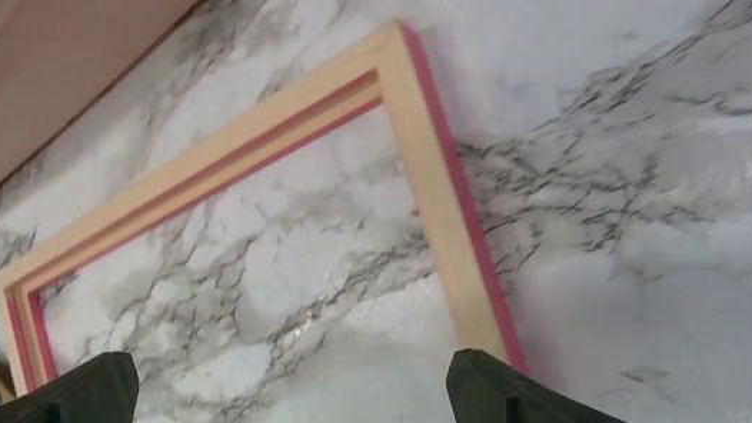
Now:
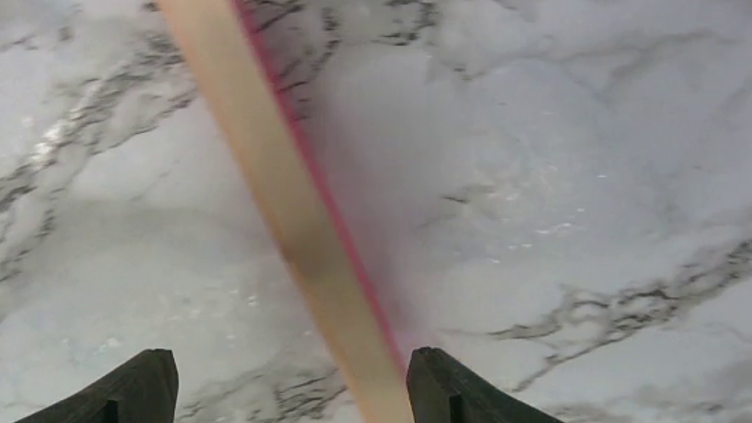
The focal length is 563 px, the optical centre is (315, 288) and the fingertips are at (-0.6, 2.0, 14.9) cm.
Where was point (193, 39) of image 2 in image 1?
[435, 234]
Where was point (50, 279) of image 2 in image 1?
[313, 381]
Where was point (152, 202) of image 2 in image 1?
[391, 338]
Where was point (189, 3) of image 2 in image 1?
[436, 213]
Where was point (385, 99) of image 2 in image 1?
[574, 288]
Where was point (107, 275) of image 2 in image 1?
[350, 386]
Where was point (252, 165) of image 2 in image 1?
[461, 321]
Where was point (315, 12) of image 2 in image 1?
[525, 223]
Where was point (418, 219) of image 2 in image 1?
[598, 388]
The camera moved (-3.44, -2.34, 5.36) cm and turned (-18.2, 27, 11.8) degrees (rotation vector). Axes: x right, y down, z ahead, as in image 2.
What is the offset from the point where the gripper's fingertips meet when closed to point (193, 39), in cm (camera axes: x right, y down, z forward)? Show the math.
Match in image 1: (435, 234)
Lens distortion: small
Without the rotation = (435, 234) rotated by (18.2, -27, -11.8) degrees = (127, 39)
Parallax in x = 127 - 193 = -66 px
Pixels from centre = 127 - 315 = -188 px
Depth = (focal length × move right - pixels from centre × move ahead) / parallax = (563 × (-3.44) - (-188) × 5.36) / (-66) = (-1936.72 - (-1007.68)) / (-66) = -929.04 / (-66) = 14.1 cm
Right of the camera = (x - centre x) × depth / focal length = (193 - 315) × 14.1 / 563 = -3.1 cm
Down from the camera = (y - centre y) × depth / focal length = (39 - 288) × 14.1 / 563 = -6.2 cm
Offset = (right, down, depth) - fingertips = (-3.1, -6.2, 14.1) - (-0.6, 2.0, 14.9) = (-2.5, -8.2, -0.8) cm
If I closed now, would that point be between the fingertips? no
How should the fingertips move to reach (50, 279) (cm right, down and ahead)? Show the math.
Match in image 1: (313, 381)
Lens distortion: small
Without the rotation = (313, 381) rotated by (18.2, -27, -11.8) degrees = (28, 227)
Parallax in y = 227 - 279 = -52 px
Pixels from centre = 227 - 288 = -61 px
Depth = (focal length × move down - pixels from centre × move ahead) / parallax = (563 × (-2.34) - (-61) × 5.36) / (-52) = (-1317.42 - (-326.96)) / (-52) = -990.46 / (-52) = 19.0 cm
Right of the camera = (x - centre x) × depth / focal length = (50 - 315) × 19.0 / 563 = -8.9 cm
Down from the camera = (y - centre y) × depth / focal length = (279 - 288) × 19.0 / 563 = -0.3 cm
Offset = (right, down, depth) - fingertips = (-8.9, -0.3, 19.0) - (-0.6, 2.0, 14.9) = (-8.3, -2.3, 4.1) cm
If I closed now, would that point be between the fingertips? no
